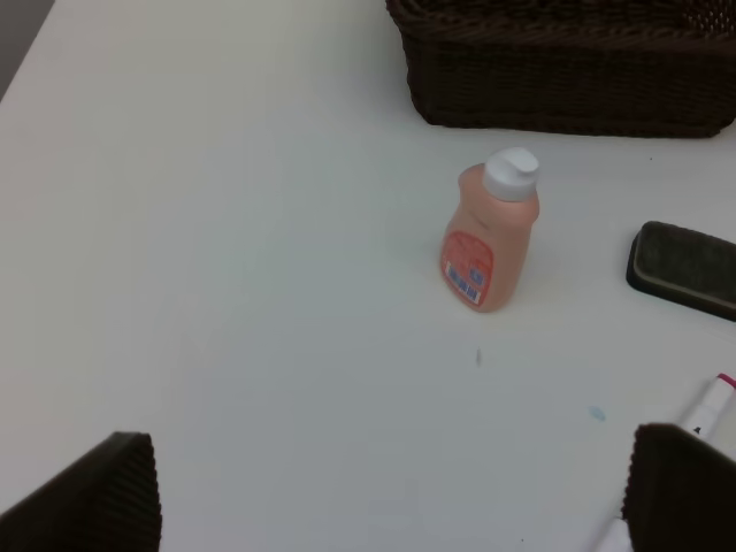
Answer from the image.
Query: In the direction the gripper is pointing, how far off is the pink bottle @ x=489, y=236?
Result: 24.3 cm.
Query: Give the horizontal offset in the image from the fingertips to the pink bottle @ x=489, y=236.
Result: 5.8 cm to the right.
